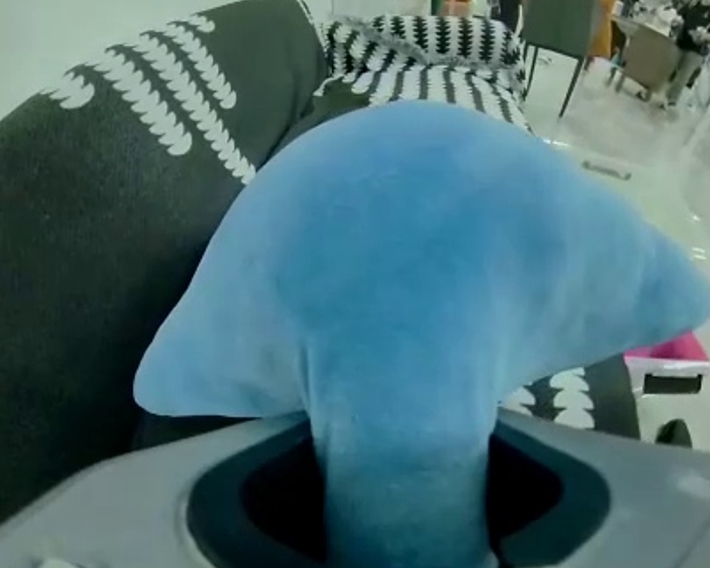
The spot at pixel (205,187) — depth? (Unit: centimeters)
I'd say 35.5 centimeters.

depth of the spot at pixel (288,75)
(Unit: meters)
0.517 meters or so.

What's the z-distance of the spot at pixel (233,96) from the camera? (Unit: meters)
It's roughly 0.385 meters from the lens.

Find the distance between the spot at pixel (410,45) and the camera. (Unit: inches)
24.3 inches from the camera.

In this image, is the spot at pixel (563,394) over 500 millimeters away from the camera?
No.

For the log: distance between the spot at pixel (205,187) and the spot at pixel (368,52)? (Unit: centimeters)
Around 68.8 centimeters, point to point.

